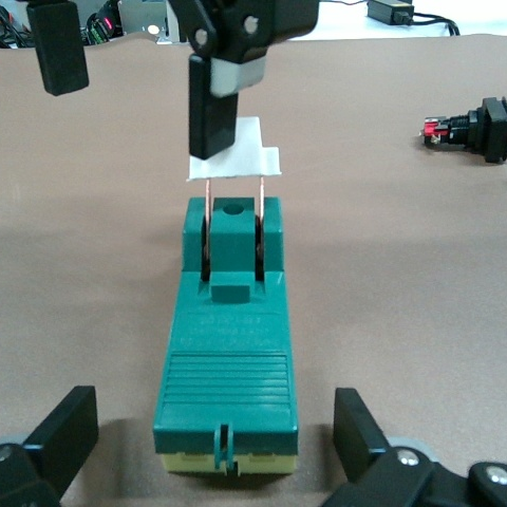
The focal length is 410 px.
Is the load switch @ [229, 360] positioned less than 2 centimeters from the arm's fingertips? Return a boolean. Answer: False
